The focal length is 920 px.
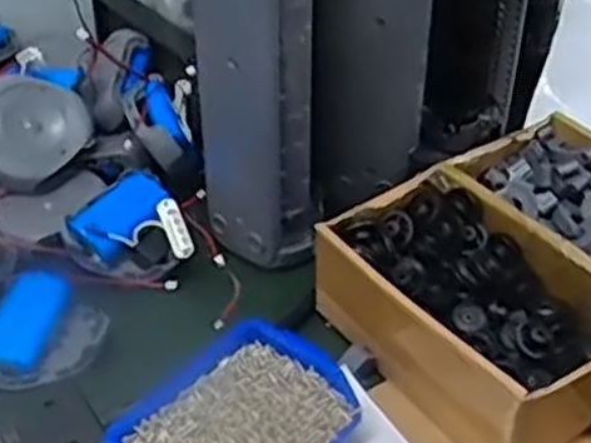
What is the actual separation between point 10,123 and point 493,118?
34.9 cm

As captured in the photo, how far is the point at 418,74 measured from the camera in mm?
611

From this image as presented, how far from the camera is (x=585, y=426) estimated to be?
0.51 meters

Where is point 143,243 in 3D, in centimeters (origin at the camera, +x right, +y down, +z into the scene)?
(-9.7, 1.4, 59.6)

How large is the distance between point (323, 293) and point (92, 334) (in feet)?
0.46

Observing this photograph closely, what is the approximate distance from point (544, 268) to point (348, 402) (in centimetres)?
14.8

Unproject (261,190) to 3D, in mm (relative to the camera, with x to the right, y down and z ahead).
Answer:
(-21, -19, 575)

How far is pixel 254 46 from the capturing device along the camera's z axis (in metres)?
0.51

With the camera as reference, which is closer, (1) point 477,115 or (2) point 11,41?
(1) point 477,115

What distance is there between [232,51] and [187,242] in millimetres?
131

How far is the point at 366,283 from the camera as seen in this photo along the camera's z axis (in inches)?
20.35

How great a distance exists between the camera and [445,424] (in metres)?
0.51

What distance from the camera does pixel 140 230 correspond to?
23.46 inches

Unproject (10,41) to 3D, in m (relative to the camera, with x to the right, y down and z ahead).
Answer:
(-0.235, -0.149, 0.764)

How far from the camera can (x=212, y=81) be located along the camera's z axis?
549mm

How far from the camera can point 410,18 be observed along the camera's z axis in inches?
22.48

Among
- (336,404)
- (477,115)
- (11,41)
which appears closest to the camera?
(336,404)

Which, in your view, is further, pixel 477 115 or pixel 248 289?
pixel 477 115

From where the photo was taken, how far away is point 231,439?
46.7 centimetres

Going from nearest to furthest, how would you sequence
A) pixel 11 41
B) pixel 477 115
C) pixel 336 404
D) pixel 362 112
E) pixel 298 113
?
pixel 336 404
pixel 298 113
pixel 362 112
pixel 477 115
pixel 11 41

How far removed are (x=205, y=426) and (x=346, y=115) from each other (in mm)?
234

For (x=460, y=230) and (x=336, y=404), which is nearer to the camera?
(x=336, y=404)

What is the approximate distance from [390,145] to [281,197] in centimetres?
9.7
